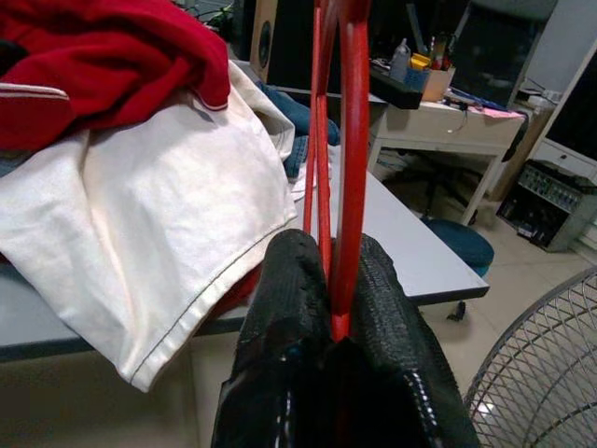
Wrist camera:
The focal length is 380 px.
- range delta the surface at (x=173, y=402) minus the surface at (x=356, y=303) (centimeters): 82.9
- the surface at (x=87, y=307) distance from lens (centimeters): 24.6
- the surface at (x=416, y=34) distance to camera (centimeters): 107.1
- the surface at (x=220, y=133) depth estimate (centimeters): 34.9
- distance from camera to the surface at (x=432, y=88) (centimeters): 109.8
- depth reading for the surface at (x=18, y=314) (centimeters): 26.1
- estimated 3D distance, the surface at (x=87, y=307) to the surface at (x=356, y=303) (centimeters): 23.7
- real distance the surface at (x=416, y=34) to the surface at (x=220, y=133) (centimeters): 94.6
